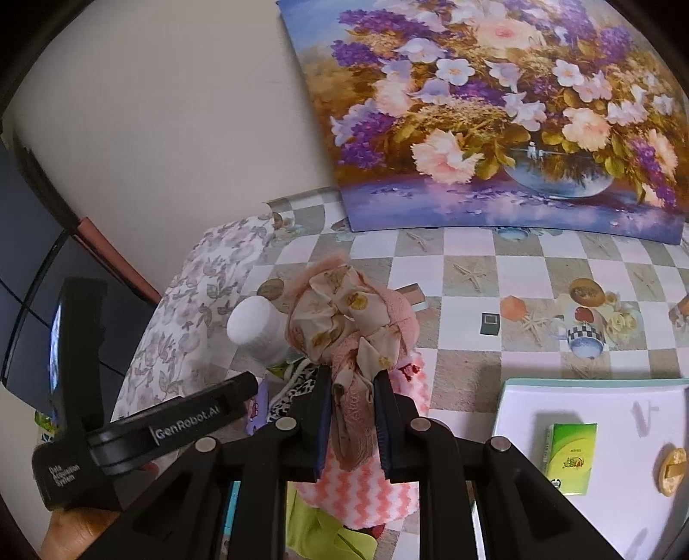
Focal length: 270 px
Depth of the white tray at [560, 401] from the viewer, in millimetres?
173 mm

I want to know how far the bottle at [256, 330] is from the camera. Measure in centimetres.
22 cm

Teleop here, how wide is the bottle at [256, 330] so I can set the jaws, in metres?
0.05 m

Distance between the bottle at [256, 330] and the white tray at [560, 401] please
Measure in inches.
11 in

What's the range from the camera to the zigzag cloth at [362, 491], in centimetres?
17 cm

